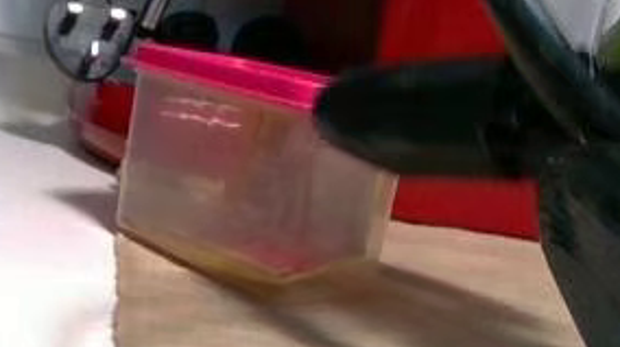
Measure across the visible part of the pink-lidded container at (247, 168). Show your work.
Physical size ≈ 9.7 cm
Opposite edges: (127, 149), (392, 193)
Size in the image = sqrt((392 - 127)^2 + (193 - 149)^2) = 269 px
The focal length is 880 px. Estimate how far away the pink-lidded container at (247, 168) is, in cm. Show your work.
Distance from the camera = focal length * physical size / size in the image = 880 * 9.7 / 269 = 31.7 cm
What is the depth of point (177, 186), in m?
0.316
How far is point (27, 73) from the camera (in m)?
0.638
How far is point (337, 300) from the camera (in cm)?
28.1
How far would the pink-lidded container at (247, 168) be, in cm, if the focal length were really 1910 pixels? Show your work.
Distance from the camera = focal length * physical size / size in the image = 1910 * 9.7 / 269 = 68.9 cm
